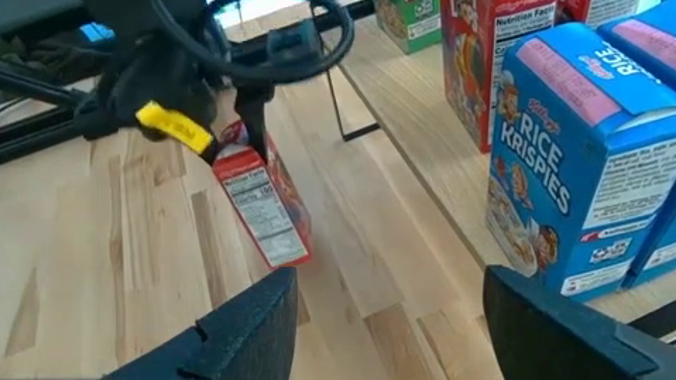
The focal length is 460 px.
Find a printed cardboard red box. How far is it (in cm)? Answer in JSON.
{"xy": [254, 178], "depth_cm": 36.8}
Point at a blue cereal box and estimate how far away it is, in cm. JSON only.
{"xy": [596, 136], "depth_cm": 15.7}
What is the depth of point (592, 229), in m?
0.185
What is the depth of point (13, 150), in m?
0.681
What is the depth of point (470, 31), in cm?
28.0
